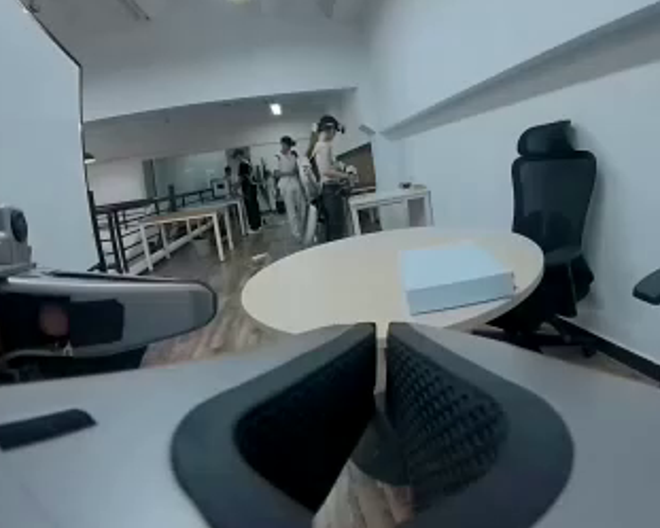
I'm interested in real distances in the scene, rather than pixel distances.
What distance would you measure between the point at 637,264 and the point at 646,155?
44.7 cm

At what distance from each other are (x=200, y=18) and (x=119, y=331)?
474.8cm

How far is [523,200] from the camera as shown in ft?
4.747

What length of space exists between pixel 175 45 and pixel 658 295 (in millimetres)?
4880

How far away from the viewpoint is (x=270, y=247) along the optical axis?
196.01 inches

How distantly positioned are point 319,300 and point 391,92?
287.6cm

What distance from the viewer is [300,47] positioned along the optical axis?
352.5cm

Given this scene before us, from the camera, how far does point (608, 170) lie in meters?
0.992

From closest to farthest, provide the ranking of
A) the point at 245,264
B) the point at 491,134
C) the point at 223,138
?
the point at 491,134, the point at 245,264, the point at 223,138

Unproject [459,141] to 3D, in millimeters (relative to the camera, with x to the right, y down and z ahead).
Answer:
(974, -900, 2164)

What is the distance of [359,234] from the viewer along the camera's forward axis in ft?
9.888

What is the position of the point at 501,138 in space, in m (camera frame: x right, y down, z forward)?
(1.035, -0.717, 1.654)

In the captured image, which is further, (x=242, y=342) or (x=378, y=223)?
(x=378, y=223)

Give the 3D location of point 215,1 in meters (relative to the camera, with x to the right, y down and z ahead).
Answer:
(-1.609, -3.189, 3.147)

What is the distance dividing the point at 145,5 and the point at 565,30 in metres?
4.539

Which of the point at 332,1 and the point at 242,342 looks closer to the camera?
the point at 242,342

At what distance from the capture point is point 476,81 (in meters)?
1.515

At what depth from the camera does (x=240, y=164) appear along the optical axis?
511.8cm

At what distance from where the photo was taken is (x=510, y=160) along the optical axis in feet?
5.363

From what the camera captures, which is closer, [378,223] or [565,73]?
[565,73]

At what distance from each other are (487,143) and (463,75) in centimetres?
47.8

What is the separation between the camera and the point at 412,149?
10.375ft

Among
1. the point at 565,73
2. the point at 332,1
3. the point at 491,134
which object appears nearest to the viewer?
the point at 565,73
